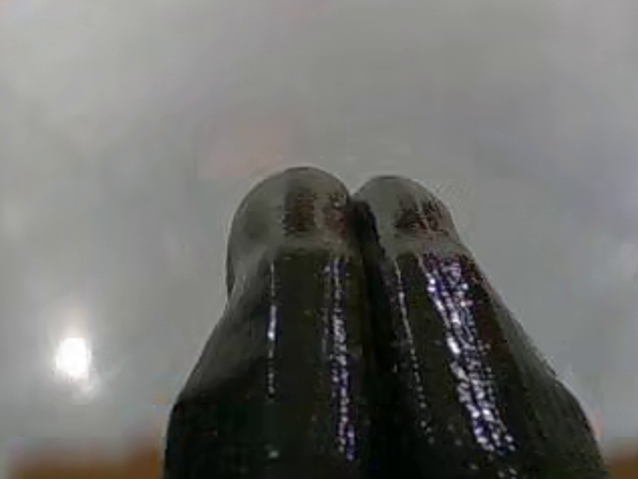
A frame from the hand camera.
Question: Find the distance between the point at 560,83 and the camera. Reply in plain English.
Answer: From the lens, the point at 560,83 is about 13.8 inches away.

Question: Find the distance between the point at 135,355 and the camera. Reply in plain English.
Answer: From the lens, the point at 135,355 is about 9.9 inches away.

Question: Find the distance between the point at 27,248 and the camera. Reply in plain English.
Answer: From the lens, the point at 27,248 is about 12.3 inches away.

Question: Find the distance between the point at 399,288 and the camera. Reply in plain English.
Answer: From the lens, the point at 399,288 is about 2.9 inches away.

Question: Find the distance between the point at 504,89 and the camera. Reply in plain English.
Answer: From the lens, the point at 504,89 is about 13.9 inches away.

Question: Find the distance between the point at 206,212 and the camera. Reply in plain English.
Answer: From the lens, the point at 206,212 is about 12.3 inches away.

